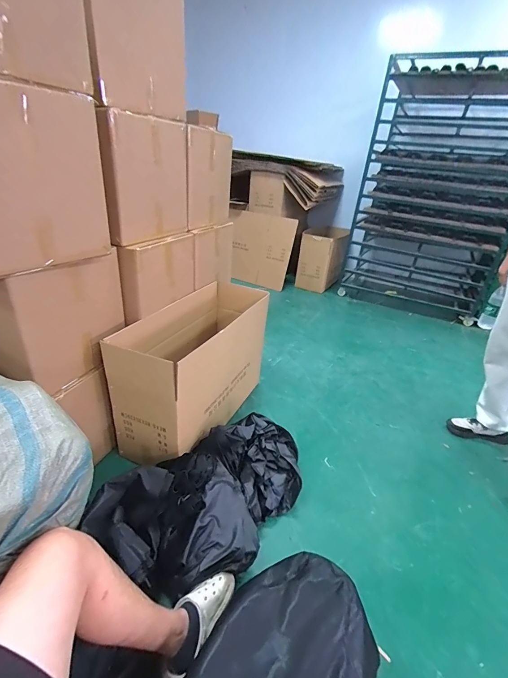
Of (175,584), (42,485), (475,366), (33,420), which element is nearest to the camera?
(42,485)

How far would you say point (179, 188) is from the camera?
1.35 metres

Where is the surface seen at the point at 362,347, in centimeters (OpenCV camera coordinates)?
(73.5, 6.1, 226.2)

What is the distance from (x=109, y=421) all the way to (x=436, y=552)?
47.83 inches

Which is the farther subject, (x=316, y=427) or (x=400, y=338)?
(x=400, y=338)

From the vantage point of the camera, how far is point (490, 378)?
149.5 centimetres

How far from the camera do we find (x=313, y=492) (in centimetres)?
125.0

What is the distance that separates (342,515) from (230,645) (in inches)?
25.16

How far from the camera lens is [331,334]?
7.773 feet

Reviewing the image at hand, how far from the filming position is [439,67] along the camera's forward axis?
209.0cm

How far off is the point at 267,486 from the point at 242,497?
12.8 cm

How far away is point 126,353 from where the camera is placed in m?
1.07

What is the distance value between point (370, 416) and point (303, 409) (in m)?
0.34

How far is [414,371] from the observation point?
6.673 ft

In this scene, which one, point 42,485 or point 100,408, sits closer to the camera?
point 42,485

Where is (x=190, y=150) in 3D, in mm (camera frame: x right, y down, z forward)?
(-242, -714, 1277)

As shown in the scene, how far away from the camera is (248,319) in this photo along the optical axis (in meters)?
1.38

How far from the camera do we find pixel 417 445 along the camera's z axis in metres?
1.50

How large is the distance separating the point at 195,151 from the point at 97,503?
1271mm

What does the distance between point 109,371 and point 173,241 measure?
557 millimetres

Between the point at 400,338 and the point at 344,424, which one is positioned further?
the point at 400,338

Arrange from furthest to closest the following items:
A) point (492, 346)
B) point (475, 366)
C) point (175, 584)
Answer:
1. point (475, 366)
2. point (492, 346)
3. point (175, 584)

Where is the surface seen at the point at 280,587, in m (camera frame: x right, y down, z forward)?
(0.056, 0.540, 0.713)
